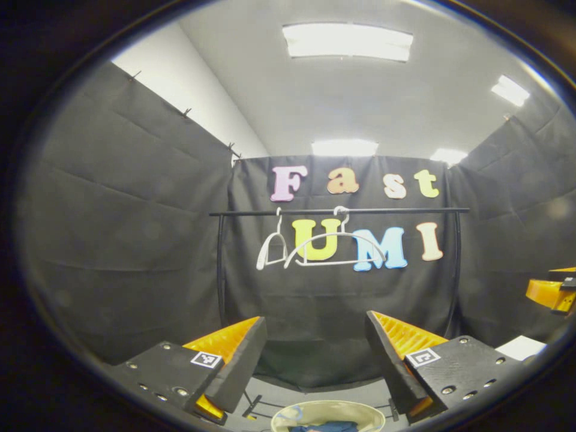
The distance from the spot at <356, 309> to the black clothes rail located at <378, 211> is 75.2 cm.
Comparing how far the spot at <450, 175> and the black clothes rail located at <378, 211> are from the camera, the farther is the spot at <450, 175>.
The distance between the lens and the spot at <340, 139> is 288.9 cm.
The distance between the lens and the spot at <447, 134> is 184.5 cm.
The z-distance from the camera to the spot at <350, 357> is 82.3 cm.
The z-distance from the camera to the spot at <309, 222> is 129.6 cm.
